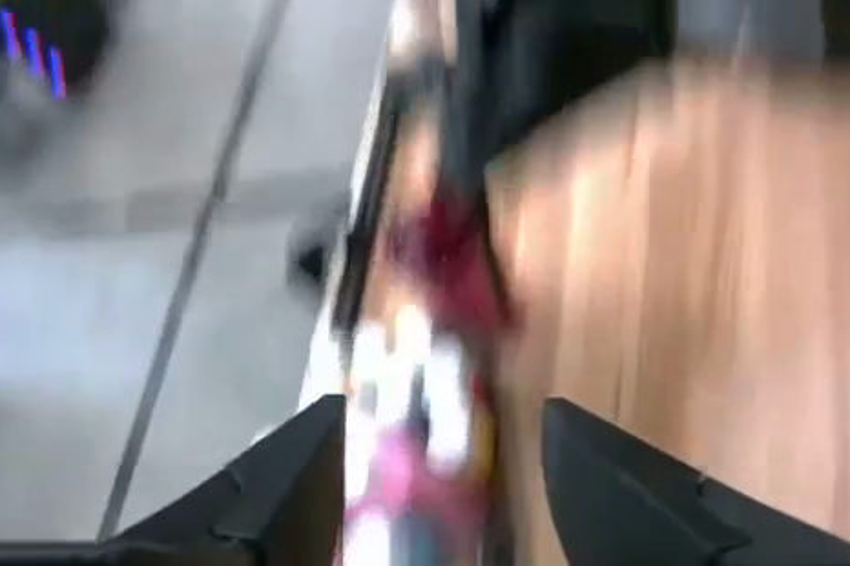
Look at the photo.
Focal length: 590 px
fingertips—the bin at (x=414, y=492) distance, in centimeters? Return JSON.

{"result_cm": 22.2}

